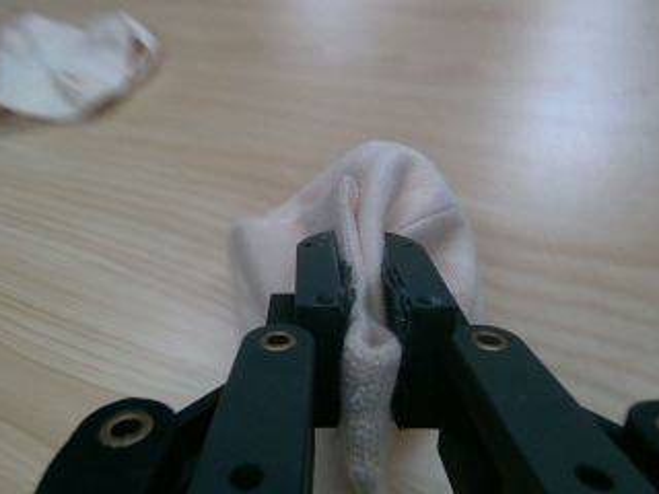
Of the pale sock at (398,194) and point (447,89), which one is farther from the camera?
My answer is point (447,89).
